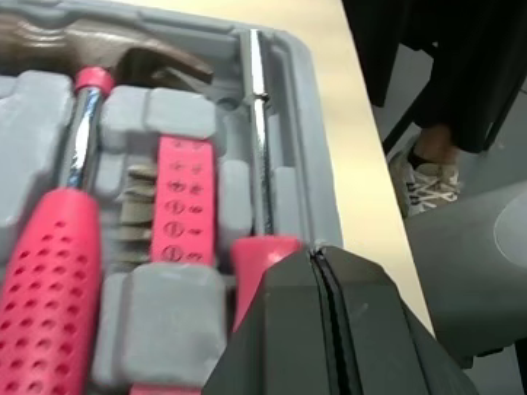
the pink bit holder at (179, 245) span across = 1.6 cm
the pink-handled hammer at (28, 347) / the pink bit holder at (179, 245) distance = 4.4 cm
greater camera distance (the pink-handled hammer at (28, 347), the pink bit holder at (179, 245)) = The pink bit holder
